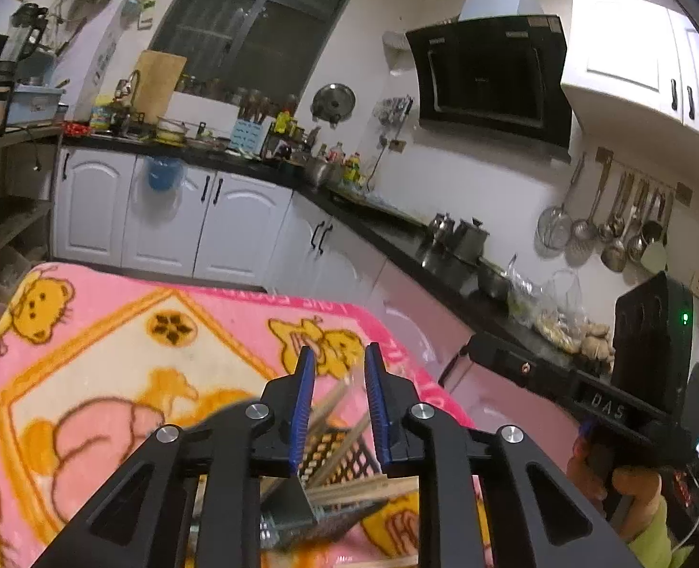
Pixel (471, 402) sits 561 mm from the camera.
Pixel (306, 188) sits 1369 mm from the camera.
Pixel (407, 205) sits 1561 mm from the camera.
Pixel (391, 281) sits 821 mm from the camera.
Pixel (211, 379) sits 360 mm from the camera.
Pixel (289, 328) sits 553 mm from the camera.
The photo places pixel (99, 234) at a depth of 1038 mm.
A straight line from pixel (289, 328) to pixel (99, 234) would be 1244 mm long.
